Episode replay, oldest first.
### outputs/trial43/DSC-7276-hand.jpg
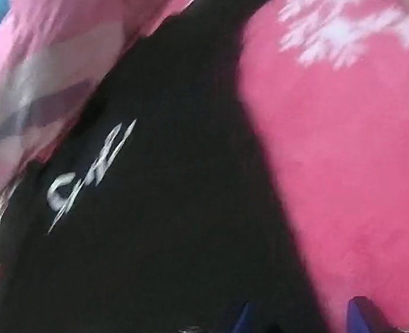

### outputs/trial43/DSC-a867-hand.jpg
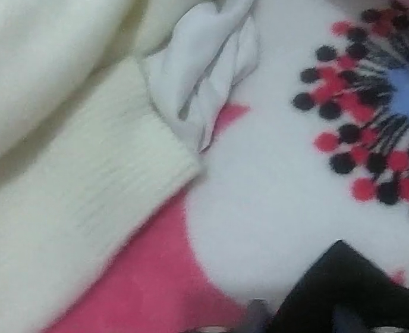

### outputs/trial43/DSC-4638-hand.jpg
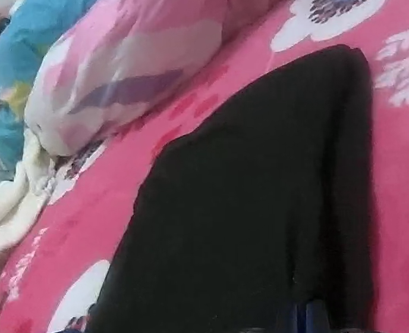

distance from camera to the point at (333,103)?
Roughly 28.9 centimetres
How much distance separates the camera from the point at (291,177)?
Roughly 26.4 centimetres
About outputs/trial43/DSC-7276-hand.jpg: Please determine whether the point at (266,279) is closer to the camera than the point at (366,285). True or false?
False
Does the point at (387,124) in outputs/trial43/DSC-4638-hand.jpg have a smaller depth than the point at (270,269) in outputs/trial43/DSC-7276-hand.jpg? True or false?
False
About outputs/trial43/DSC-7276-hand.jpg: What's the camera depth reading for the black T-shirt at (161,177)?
Roughly 32.4 centimetres
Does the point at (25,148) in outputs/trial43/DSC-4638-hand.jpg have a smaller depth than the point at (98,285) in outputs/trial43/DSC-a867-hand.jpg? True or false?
False
